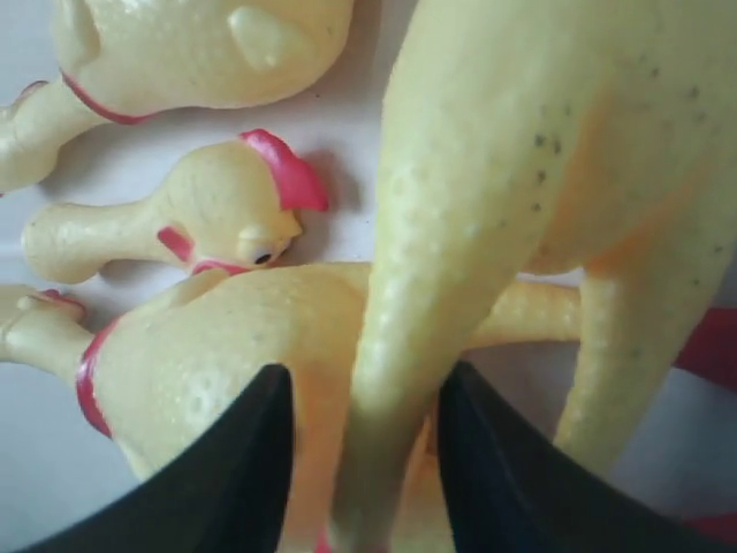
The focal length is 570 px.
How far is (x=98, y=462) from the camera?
0.971 feet

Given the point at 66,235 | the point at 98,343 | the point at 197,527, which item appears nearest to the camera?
the point at 197,527

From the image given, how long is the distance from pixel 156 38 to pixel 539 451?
0.157m

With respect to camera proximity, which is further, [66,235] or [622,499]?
[66,235]

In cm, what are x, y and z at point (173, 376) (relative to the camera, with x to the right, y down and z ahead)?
(-5.5, 3.5, 16.3)

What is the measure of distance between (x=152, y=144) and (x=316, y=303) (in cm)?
16.8

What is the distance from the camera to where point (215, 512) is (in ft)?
0.221

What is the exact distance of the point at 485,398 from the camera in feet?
0.319

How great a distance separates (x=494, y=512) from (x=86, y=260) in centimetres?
24.5

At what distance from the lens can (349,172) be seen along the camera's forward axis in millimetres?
217

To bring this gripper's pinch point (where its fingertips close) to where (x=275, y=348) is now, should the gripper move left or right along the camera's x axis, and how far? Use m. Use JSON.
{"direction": "left", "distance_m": 0.022}

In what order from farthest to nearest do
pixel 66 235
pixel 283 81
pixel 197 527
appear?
pixel 66 235
pixel 283 81
pixel 197 527

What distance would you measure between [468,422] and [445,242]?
0.107 ft

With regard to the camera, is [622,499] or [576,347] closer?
[622,499]

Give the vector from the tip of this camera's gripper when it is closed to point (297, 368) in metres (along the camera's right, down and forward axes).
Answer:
(-0.017, -0.003, 0.021)

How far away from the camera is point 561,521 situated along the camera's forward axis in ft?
0.207

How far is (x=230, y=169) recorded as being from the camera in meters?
0.213

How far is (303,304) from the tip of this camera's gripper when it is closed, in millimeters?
46

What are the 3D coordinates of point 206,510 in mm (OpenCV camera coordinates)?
(-19, 31, 68)

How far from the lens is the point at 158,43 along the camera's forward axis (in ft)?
0.571

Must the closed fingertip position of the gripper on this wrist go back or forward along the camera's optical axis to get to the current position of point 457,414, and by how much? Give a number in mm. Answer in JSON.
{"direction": "back", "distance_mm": 18}

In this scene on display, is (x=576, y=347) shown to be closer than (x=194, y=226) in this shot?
Yes

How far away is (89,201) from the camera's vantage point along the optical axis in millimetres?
312

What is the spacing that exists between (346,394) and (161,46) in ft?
0.387

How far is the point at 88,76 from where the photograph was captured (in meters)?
0.211

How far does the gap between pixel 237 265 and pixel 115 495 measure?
0.508 ft

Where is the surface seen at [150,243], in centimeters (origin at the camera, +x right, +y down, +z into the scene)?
(-9.1, -0.4, 24.1)
